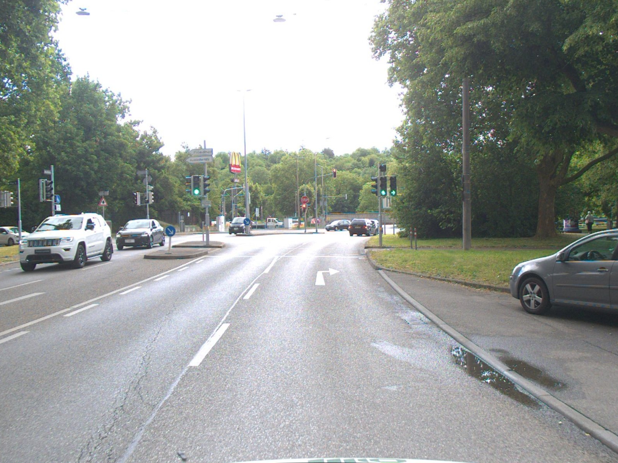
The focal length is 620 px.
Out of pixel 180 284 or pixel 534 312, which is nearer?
pixel 534 312

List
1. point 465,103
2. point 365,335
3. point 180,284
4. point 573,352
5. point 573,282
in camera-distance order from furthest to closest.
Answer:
point 465,103
point 180,284
point 573,282
point 365,335
point 573,352

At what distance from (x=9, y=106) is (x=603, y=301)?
1506 inches

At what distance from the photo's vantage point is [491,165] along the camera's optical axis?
39611 mm

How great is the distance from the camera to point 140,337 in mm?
8636

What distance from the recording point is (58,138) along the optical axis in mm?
57816

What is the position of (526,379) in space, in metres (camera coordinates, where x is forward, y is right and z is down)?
(6.22, 2.19, 1.42)

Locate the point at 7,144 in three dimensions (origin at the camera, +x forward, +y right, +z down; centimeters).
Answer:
(3578, -1706, -470)

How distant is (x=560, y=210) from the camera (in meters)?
38.4

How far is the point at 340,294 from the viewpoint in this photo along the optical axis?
1356 centimetres

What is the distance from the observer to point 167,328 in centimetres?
941

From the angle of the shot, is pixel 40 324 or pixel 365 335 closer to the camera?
pixel 365 335

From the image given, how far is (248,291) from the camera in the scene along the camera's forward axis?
14.0m

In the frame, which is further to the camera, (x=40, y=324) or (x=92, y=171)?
(x=92, y=171)

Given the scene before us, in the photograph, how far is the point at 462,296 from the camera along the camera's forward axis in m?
12.6

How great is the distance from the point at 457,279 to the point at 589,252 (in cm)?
570

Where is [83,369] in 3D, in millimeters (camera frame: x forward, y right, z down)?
(6781, -2425, 1413)

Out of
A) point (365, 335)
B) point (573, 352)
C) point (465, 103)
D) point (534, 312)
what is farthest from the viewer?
point (465, 103)

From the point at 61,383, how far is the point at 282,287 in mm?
8786

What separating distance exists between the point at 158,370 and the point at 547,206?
3087cm

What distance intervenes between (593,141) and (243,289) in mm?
11819

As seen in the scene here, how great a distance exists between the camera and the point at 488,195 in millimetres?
37818

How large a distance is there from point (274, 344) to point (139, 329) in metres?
2.25
